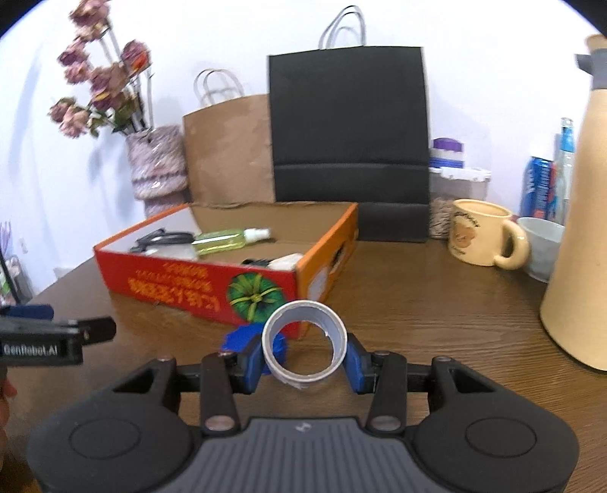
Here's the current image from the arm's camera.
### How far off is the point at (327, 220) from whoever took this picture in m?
0.422

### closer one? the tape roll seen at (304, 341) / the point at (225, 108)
tape roll seen at (304, 341)

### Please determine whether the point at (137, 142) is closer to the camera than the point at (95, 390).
no

